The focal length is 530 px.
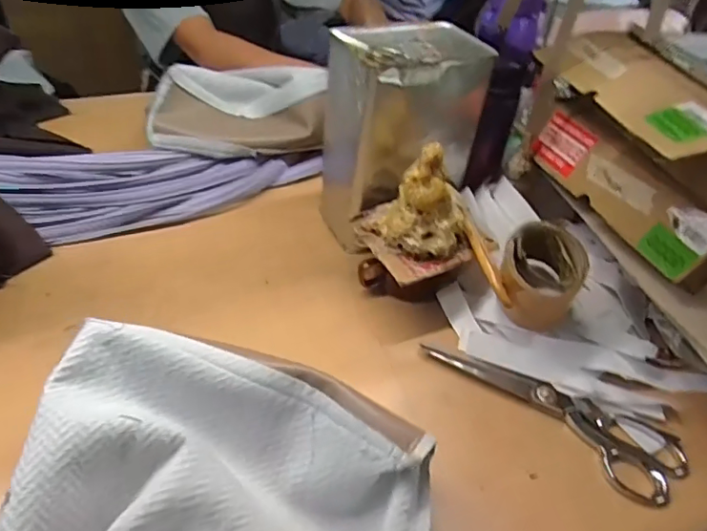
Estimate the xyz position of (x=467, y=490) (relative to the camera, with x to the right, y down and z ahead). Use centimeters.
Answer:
(9.2, 18.3, 43.4)

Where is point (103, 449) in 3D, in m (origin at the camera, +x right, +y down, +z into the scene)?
(-0.161, 0.118, 0.343)

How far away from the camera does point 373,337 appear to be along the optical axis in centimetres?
54.6

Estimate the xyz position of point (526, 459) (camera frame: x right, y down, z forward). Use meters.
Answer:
(0.148, 0.166, 0.457)

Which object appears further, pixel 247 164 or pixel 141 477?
pixel 247 164

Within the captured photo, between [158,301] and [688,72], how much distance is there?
0.567 meters

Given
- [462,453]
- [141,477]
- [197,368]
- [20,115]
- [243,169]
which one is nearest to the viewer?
[141,477]

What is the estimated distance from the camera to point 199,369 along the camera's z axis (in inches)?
15.28

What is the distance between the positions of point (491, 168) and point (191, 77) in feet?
1.331

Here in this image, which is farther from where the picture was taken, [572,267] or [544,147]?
[544,147]

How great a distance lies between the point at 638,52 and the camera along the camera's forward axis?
1.818ft

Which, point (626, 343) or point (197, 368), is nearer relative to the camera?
point (197, 368)

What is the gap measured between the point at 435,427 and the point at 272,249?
28.0 cm

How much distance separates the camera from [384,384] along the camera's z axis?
50.7 centimetres

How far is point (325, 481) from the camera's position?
376mm

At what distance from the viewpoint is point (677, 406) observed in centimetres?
50.9

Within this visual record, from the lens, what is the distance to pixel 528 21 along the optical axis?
25.50 inches

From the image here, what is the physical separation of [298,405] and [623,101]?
15.52 inches

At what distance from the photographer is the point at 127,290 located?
567mm

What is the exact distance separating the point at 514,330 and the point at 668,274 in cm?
14.9

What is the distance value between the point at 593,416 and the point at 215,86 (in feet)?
1.988

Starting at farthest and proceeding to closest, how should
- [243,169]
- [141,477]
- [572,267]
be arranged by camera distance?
[243,169] > [572,267] > [141,477]

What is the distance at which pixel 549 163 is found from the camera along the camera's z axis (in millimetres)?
609
